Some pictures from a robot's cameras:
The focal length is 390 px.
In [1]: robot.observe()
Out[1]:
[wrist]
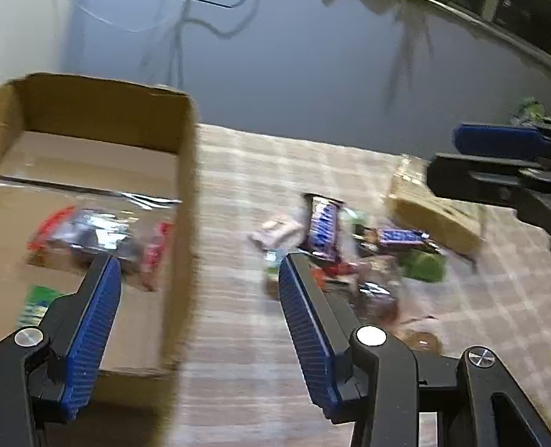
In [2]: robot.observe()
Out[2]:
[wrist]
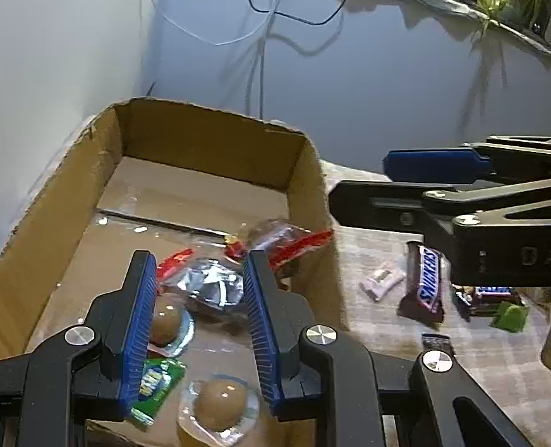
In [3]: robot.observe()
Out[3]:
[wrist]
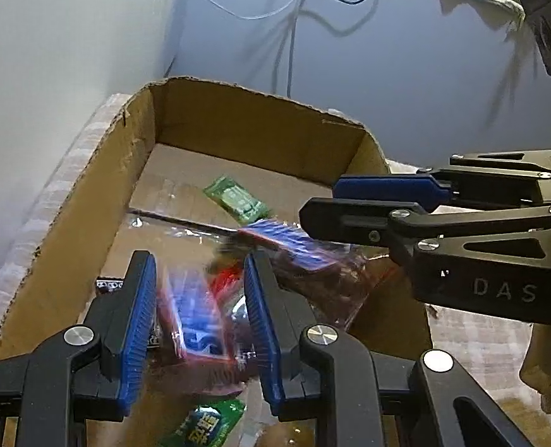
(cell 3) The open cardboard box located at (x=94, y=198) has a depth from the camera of 184 millimetres.
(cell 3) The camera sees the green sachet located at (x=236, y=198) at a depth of 264 millimetres.
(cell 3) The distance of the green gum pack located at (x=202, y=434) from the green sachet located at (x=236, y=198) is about 157 millimetres.
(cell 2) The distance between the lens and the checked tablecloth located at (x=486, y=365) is 268 millimetres.
